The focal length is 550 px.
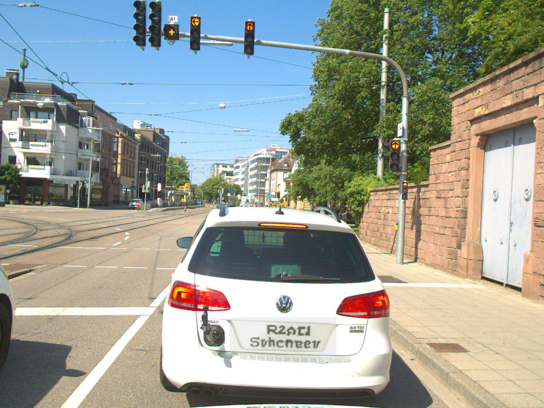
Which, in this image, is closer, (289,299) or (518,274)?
(289,299)

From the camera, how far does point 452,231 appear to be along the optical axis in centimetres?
1259

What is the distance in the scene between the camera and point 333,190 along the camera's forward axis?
39451 millimetres

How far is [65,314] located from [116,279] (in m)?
3.10

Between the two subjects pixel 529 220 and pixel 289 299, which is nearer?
pixel 289 299

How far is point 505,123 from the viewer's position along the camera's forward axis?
1038cm

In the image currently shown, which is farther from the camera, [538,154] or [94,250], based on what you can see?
[94,250]

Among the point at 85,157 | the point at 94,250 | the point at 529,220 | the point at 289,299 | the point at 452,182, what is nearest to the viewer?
the point at 289,299

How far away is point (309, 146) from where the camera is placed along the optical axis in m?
29.5

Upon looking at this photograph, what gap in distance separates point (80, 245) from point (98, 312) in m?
11.0

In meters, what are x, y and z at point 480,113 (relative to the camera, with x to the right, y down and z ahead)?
(4.27, -1.76, 11.36)

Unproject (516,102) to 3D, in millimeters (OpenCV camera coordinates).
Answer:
(4342, -1728, 9857)

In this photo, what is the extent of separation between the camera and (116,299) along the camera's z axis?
8178 millimetres

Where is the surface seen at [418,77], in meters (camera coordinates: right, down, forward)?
(6.20, -5.13, 23.47)

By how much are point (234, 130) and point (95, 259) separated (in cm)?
4517

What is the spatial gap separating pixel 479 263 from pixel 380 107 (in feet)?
45.7

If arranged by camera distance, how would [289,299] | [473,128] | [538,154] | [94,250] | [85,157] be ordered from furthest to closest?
[85,157], [94,250], [473,128], [538,154], [289,299]

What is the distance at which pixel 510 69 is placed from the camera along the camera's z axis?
10.1 m

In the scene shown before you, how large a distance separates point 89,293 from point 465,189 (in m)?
7.94

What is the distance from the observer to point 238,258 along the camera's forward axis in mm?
3630

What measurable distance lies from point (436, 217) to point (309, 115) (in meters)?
13.0

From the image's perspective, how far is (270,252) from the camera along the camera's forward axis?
3834 millimetres

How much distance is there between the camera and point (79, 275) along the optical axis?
1069 cm
